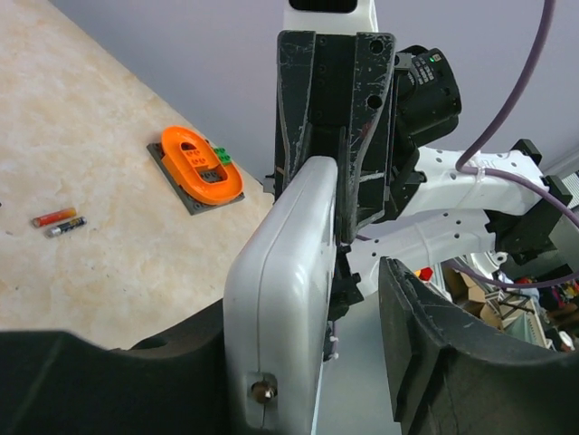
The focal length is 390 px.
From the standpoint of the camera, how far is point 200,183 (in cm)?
62.1

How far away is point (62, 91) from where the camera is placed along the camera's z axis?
1.875 feet

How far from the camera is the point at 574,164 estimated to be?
2.369 feet

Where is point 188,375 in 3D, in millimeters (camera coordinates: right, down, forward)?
(-15, 24, 62)

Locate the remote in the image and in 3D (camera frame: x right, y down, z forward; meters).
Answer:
[282, 272], at (-0.001, 0.011, 0.079)

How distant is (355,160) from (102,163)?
0.457 m

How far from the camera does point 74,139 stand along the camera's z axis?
54.1 cm

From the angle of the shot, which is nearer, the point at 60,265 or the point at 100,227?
the point at 60,265

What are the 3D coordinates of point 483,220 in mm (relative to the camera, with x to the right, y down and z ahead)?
(249, 4, 478)

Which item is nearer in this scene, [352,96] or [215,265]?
[352,96]

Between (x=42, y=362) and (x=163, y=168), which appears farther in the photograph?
(x=163, y=168)

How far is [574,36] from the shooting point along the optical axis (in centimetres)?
60.0

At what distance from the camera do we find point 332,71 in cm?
21.7

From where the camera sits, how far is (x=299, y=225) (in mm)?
97

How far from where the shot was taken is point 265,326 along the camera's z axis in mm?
76

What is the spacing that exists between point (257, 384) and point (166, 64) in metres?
0.760

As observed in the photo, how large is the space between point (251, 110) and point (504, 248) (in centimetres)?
51.3

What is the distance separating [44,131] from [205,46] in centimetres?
31.4
